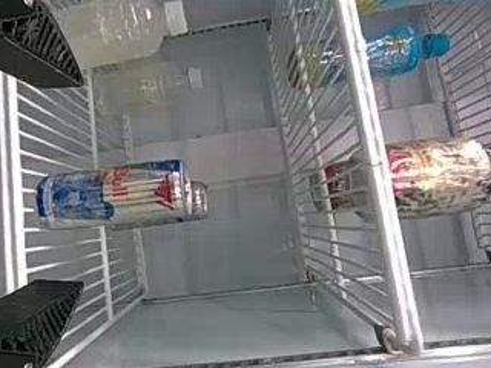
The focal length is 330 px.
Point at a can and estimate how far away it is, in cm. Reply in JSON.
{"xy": [132, 193], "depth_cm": 28.2}
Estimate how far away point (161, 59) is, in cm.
61.8
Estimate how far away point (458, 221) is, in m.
0.555
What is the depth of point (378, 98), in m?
0.586
